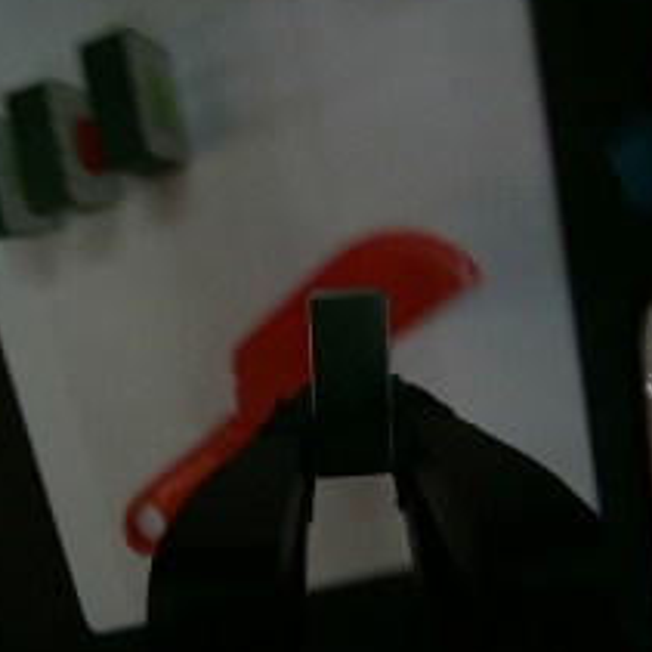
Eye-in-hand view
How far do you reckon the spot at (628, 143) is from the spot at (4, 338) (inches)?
around 11.7 in
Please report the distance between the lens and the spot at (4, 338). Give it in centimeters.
around 24.6 cm
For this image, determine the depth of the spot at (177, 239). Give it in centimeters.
around 22.5 cm
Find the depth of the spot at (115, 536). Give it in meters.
around 0.254 m
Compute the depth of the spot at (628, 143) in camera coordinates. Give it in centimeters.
around 19.2 cm
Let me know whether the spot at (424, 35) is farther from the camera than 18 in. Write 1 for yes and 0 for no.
0
